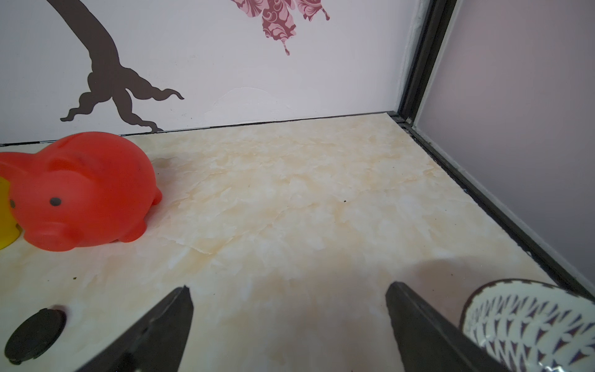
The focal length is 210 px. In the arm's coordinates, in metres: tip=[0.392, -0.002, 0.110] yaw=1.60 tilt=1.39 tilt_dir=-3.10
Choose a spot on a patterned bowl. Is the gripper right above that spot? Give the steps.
Patterned bowl: at (525, 321)
Going straight down, the gripper lands at: (297, 367)
Offset right in the image ≈ 0.154 m
Offset up in the image ≈ 0.014 m
Image right, in the arm's axes = (cos(yaw), sin(yaw)) = (cos(1.60), sin(1.60)) = (-0.029, 1.000)
Image up, in the arm's axes = (-sin(yaw), cos(yaw)) = (-1.000, -0.029)
Move = offset right * image right + offset up * image up = 0.154 * (-0.029, 1.000) + 0.014 * (-1.000, -0.029) = (-0.018, 0.154) m
New position = tip + move = (0.392, -0.002) + (-0.018, 0.154) = (0.374, 0.152) m
Length of the move = sqrt((-0.018)^2 + 0.154^2) = 0.155 m
Lined up (within 0.02 m)? 0.155 >= 0.02, so no
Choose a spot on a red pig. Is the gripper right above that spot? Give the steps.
Red pig: at (83, 192)
Going straight down, the gripper lands at: (297, 367)
Offset right in the image ≈ -0.187 m
Offset up in the image ≈ 0.095 m
Image right, in the arm's axes = (cos(yaw), sin(yaw)) = (cos(1.60), sin(1.60)) = (-0.029, 1.000)
Image up, in the arm's axes = (-sin(yaw), cos(yaw)) = (-1.000, -0.029)
Move = offset right * image right + offset up * image up = -0.187 * (-0.029, 1.000) + 0.095 * (-1.000, -0.029) = (-0.090, -0.190) m
New position = tip + move = (0.392, -0.002) + (-0.090, -0.190) = (0.302, -0.192) m
Length of the move = sqrt((-0.090)^2 + (-0.190)^2) = 0.210 m
Lined up (within 0.02 m)? 0.210 >= 0.02, so no
